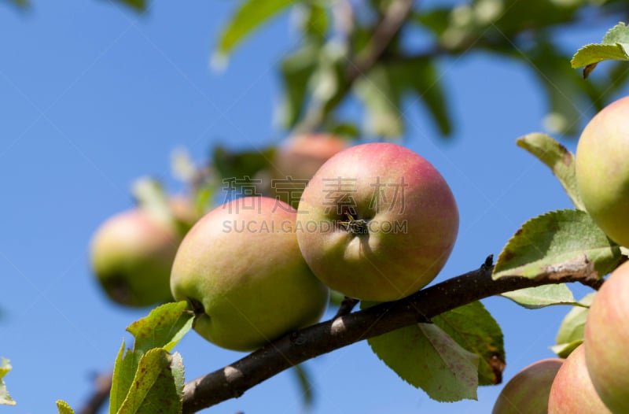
(1) The green leaf at pixel x=557, y=246: more than 31 centimeters from the lens or not? (yes/no)
Solution: Yes.
(2) Tell me the distance from the viewpoint to the spot at x=189, y=288. (Unit: cm)
Solution: 52.0
(3) Estimate the camera's range to the apple at pixel x=377, y=223. (Unit: cm)
Solution: 47.0
(4) Tell me the distance from the viewpoint to the spot at x=208, y=275. (Unit: cm)
Solution: 51.1
(5) Depth to the spot at x=327, y=344, please. (Unit: cm)
Solution: 48.2
(6) Depth reading at the spot at x=450, y=319? (Unit: cm)
Solution: 51.1
